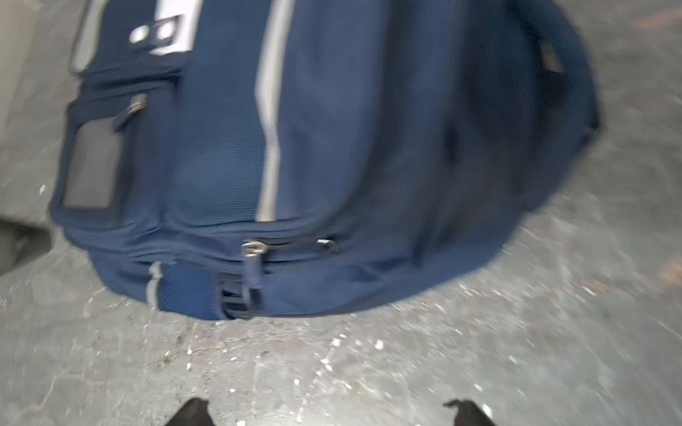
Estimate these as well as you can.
What's the depth to the backpack at (x=339, y=94)? Measure in m. Number only. 0.182
Say how far the point at (x=394, y=68) is from the point at (x=136, y=267). Measure in m. Number only. 0.281
